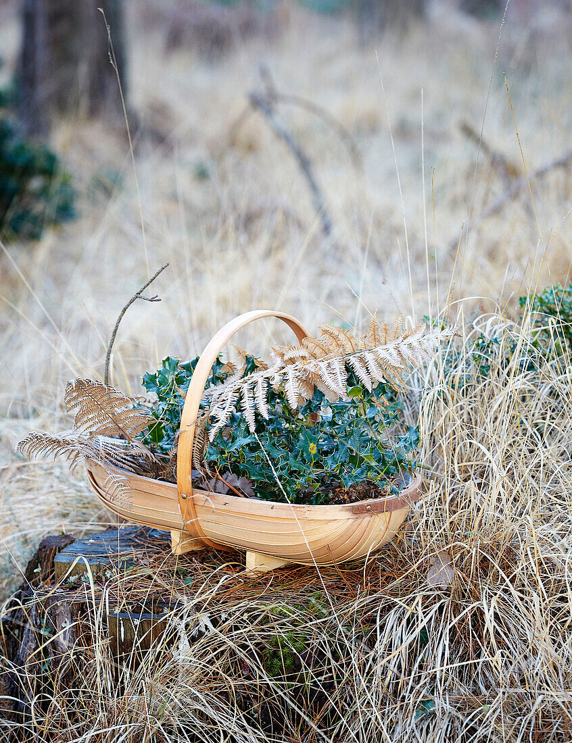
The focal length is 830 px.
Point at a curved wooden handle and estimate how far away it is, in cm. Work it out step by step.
Position in the image: (195, 406)
Endpoints: (186, 526), (246, 312)
Apparent span = sqrt((246 - 186)^2 + (526 - 312)^2) = 222 px
Physical span: about 30.5 cm
Depth = focal length * physical span / apparent span = 830 * 30.5 / 222 = 114.0 cm
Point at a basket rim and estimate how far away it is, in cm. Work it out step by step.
Position in the image: (350, 509)
Endpoints: (86, 465), (416, 500)
Apparent span = sqrt((416 - 86)^2 + (500 - 465)^2) = 332 px
Physical span: about 47.3 cm
Depth = focal length * physical span / apparent span = 830 * 47.3 / 332 = 118.2 cm
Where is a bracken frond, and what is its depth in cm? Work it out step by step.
Position in the image: (326, 369)
Endpoints: (210, 404), (449, 331)
Apparent span = sqrt((449 - 210)^2 + (404 - 331)^2) = 250 px
Physical span: about 34.9 cm
Depth = focal length * physical span / apparent span = 830 * 34.9 / 250 = 115.9 cm
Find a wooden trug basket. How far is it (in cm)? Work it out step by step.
Position in the image: (252, 515)
Endpoints: (89, 461), (384, 544)
Apparent span = sqrt((384 - 89)^2 + (544 - 461)^2) = 306 px
Physical span: about 43.3 cm
Depth = focal length * physical span / apparent span = 830 * 43.3 / 306 = 117.4 cm
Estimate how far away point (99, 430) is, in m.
1.245
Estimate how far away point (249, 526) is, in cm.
117.1
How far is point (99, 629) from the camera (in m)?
1.253
